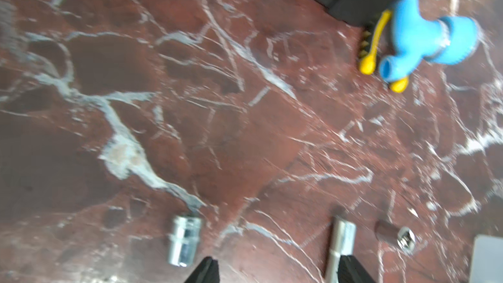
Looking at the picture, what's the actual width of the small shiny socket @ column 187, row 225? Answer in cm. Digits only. 1.6
